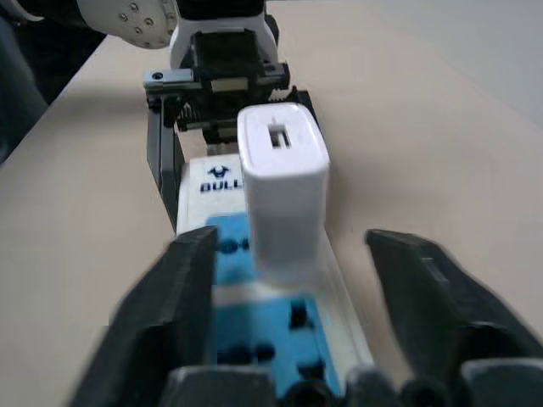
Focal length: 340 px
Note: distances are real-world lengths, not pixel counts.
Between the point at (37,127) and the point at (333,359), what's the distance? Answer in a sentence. The straight-line distance between the point at (37,127) and the point at (333,359) is 27.5 cm.
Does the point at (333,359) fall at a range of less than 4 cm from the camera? no
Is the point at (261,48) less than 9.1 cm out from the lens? no
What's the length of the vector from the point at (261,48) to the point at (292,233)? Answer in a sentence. As the crow flies, the point at (261,48) to the point at (292,233) is 13.3 cm.
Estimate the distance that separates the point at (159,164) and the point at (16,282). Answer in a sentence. The point at (159,164) and the point at (16,282) sit about 8.7 cm from each other.
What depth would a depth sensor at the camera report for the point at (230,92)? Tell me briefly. The depth at the point at (230,92) is 17.6 cm.
